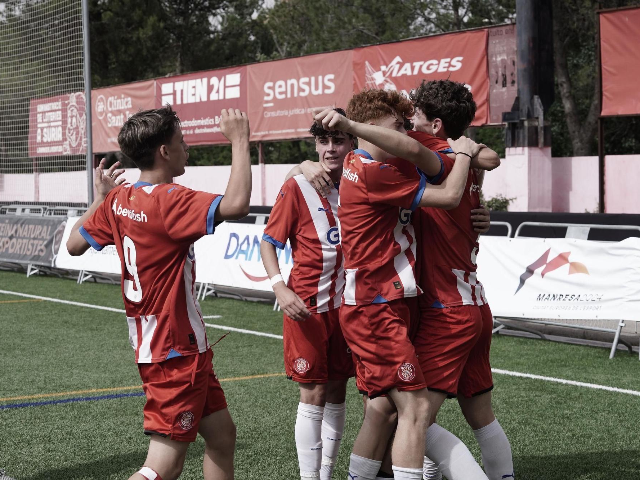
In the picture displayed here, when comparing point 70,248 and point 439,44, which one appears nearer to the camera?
point 70,248

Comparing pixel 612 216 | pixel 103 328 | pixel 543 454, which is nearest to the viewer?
pixel 543 454

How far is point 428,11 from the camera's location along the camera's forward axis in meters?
38.5

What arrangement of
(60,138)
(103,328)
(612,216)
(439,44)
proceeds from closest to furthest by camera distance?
(103,328) → (612,216) → (439,44) → (60,138)

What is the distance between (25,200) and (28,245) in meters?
7.43

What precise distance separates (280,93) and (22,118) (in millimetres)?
6607

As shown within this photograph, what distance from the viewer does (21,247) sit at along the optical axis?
15.9 meters

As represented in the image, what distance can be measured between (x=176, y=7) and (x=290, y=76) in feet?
83.7

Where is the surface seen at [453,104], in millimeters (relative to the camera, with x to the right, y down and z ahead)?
(571, -580, 3480)

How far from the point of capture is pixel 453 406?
609cm

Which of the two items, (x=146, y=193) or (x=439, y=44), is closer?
(x=146, y=193)

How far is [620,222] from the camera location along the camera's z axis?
13321 millimetres

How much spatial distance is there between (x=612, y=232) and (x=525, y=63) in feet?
21.9

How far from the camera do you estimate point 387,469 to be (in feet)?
12.3

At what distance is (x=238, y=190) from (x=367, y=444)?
1.26 m

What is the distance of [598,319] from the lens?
8268mm

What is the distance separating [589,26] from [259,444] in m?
30.4

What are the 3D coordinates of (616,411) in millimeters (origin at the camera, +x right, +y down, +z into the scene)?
(2176, 1256, 5955)

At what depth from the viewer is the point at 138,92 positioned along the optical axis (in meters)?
25.2

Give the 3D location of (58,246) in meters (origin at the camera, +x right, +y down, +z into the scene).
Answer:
(-4.82, 0.13, 15.00)

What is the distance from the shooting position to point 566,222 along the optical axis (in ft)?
45.5

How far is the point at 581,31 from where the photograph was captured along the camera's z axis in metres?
32.1

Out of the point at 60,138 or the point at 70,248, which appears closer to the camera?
the point at 70,248
